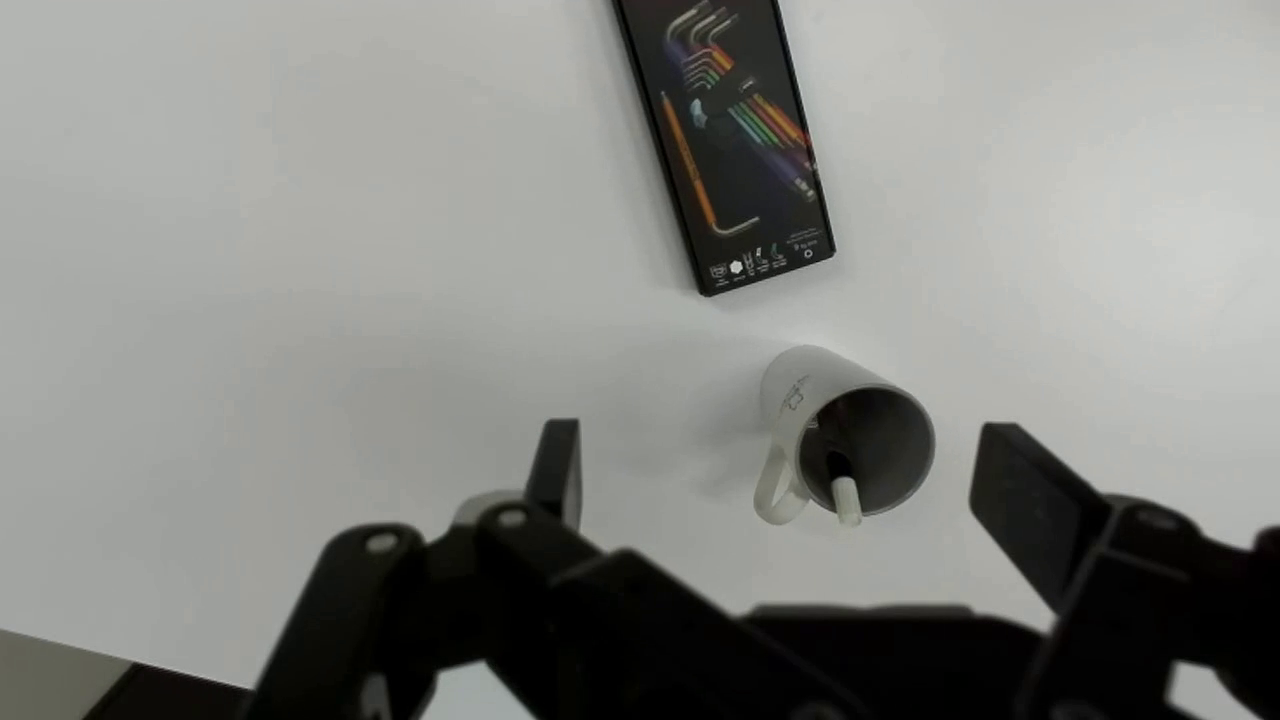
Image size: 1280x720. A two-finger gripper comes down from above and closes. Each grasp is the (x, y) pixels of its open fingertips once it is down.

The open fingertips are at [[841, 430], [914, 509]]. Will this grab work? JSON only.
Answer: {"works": true}

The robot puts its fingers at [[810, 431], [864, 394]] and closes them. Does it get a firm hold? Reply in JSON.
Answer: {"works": false, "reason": "too_narrow"}

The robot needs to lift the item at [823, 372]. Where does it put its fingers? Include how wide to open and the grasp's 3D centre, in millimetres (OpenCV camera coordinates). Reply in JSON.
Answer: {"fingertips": [[773, 449], [902, 376]], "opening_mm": 90, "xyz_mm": [119, 30, 450]}

